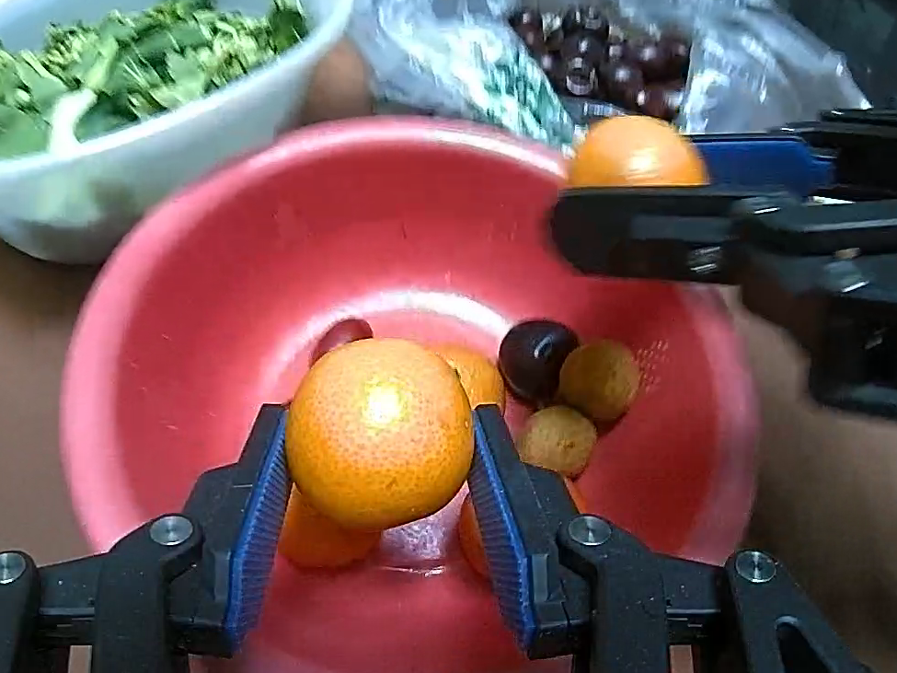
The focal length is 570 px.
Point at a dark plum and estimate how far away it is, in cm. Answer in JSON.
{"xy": [534, 356], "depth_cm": 20.7}
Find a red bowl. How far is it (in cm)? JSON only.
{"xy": [231, 296], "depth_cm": 21.2}
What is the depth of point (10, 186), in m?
0.174
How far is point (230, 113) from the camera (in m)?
0.195
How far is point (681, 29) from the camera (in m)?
0.307
